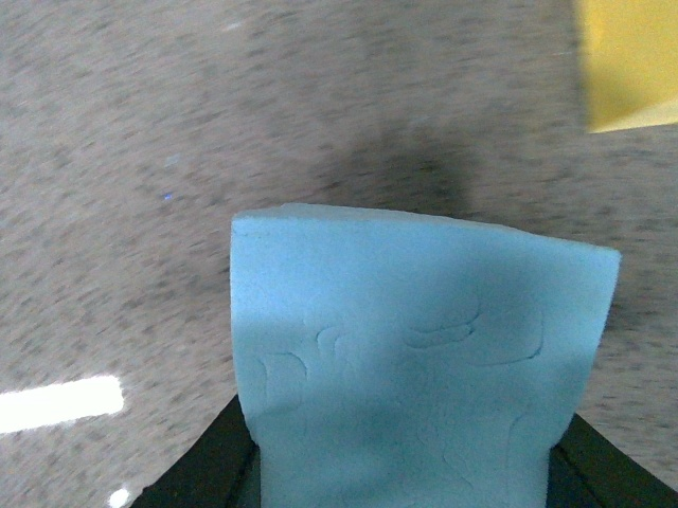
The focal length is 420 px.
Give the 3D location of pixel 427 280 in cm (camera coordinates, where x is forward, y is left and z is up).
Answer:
(6.4, -1.3, -0.3)

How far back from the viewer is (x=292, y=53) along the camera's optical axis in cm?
13.5

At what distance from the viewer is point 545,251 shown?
0.210 feet

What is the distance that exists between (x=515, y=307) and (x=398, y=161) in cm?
8.0

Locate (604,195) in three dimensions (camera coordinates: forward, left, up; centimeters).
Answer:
(12.7, -8.0, 1.9)

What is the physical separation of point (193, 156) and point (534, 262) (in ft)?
0.386

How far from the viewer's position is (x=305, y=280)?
2.56 inches

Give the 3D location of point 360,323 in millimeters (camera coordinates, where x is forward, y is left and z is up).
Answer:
(65, -3, -10)

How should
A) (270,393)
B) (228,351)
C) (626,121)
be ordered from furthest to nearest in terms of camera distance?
(228,351) → (626,121) → (270,393)

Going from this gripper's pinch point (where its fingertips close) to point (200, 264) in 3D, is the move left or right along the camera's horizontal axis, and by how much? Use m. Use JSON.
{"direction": "left", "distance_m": 0.056}

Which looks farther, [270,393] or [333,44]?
[333,44]

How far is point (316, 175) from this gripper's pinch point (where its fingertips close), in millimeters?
64

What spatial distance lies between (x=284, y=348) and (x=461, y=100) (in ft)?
0.329

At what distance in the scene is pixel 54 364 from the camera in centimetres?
15.7

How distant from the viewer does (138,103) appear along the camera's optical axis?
0.473 feet

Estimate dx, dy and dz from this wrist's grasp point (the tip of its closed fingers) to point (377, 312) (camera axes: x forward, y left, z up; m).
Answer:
(-0.035, 0.002, 0.014)

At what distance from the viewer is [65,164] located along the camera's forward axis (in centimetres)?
15.0

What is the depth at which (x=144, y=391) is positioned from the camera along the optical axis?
154 millimetres

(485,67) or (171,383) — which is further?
(171,383)

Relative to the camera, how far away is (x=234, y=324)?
6.8 centimetres

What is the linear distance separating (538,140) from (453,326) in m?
0.089

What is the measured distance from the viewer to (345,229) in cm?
6.4

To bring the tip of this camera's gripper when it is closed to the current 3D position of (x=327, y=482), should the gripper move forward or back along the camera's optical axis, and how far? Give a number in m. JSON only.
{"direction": "back", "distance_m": 0.031}

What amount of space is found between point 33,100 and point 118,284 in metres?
0.073

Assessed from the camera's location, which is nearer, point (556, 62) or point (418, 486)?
point (418, 486)

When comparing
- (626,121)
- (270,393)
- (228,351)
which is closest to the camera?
(270,393)

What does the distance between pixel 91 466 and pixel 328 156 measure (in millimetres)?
149
